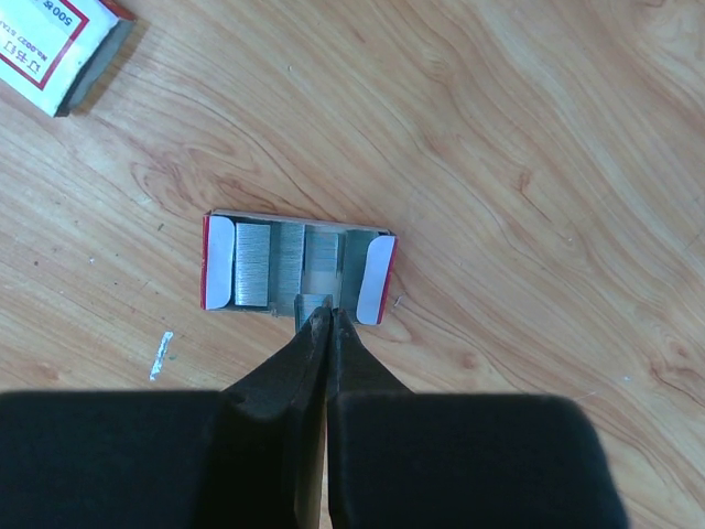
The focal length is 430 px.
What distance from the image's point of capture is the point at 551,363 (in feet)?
0.661

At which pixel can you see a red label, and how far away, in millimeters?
(50,50), 126 millimeters

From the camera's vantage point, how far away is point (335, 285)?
0.556 feet

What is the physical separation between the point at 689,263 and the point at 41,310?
0.903 ft

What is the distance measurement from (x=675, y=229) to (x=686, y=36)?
0.247 ft

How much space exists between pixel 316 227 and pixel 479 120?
7.3cm

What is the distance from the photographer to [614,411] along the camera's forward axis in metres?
0.215

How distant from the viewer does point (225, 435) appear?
0.123ft

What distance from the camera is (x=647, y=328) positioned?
19.9cm

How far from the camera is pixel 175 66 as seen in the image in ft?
0.471

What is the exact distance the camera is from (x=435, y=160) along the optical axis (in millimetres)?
163

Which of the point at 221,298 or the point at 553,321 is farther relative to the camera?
the point at 553,321

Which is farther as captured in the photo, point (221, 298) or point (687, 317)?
point (687, 317)

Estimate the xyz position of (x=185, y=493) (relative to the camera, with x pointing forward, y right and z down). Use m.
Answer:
(0.030, -0.011, 0.016)

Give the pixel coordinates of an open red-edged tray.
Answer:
[217,266]

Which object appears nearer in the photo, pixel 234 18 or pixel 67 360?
pixel 234 18

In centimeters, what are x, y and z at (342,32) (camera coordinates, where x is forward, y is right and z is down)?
(14.4, -0.2, -7.8)

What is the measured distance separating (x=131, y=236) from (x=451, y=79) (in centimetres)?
13.2

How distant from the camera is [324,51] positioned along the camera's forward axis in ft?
0.479
